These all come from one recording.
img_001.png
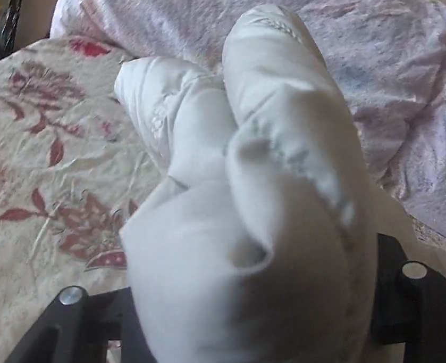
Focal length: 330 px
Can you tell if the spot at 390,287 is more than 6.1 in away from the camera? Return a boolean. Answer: False
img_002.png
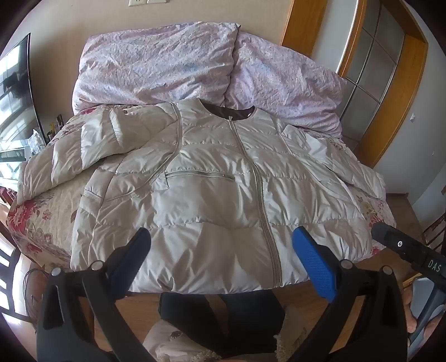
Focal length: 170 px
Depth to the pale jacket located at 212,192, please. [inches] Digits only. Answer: 10.2
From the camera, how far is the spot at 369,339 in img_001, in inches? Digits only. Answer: 2.9
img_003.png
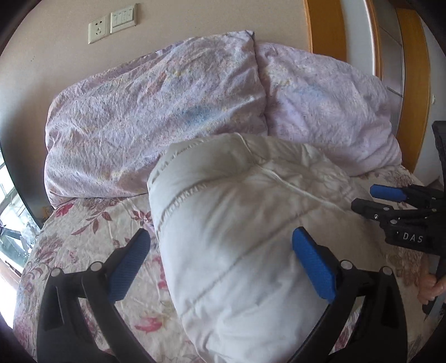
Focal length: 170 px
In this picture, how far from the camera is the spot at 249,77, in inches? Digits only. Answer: 11.6
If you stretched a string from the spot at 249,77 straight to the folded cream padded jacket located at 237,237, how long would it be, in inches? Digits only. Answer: 12.3
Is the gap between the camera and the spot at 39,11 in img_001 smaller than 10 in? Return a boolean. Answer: False
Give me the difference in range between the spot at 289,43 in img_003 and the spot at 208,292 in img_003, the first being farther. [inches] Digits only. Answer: 9.9
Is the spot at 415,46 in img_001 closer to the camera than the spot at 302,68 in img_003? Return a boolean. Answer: False
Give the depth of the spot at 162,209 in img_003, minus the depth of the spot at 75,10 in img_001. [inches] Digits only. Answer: -10.4
